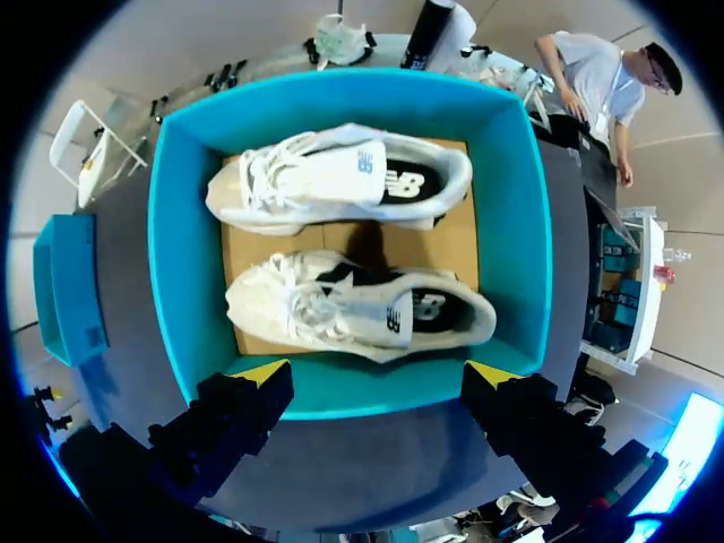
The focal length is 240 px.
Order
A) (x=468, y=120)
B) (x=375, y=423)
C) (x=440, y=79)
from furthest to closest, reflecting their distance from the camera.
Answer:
(x=375, y=423) > (x=468, y=120) > (x=440, y=79)

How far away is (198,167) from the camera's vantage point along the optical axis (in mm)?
197

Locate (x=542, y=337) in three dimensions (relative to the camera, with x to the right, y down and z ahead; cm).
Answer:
(17.0, 6.2, 19.9)

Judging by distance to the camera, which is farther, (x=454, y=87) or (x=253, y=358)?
(x=253, y=358)

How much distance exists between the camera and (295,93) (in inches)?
6.32

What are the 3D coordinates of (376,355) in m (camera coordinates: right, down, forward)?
(-0.002, 0.069, 0.205)

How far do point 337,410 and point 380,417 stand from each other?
19.5 centimetres

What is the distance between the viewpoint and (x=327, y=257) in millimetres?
256

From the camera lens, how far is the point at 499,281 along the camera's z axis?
0.27 m

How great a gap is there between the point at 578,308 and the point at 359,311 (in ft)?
1.57

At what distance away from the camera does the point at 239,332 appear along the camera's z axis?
283mm

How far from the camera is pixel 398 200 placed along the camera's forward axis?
214 mm

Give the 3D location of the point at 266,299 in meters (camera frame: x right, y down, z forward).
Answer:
(-0.113, 0.021, 0.222)

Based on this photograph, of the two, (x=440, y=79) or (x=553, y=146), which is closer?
(x=440, y=79)

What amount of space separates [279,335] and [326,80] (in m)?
0.25

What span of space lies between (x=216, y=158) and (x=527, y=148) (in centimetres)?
37.4

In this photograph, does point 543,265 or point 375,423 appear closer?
point 543,265

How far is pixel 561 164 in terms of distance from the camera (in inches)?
13.33

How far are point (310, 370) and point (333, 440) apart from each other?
0.18 m

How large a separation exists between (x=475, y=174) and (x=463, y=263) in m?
0.13

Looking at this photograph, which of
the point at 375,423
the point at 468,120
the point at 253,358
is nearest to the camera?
the point at 468,120

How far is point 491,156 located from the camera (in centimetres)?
24.5

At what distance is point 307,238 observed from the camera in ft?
0.94
